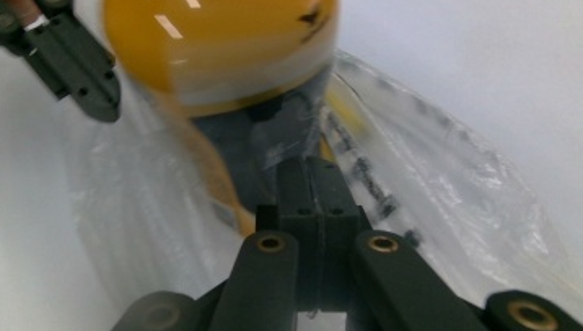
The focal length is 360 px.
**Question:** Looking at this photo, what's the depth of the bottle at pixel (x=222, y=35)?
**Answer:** Roughly 0.068 m

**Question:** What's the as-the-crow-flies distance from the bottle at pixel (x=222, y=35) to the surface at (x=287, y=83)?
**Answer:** Roughly 0.019 m

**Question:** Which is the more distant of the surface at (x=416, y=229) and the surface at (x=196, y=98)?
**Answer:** The surface at (x=416, y=229)

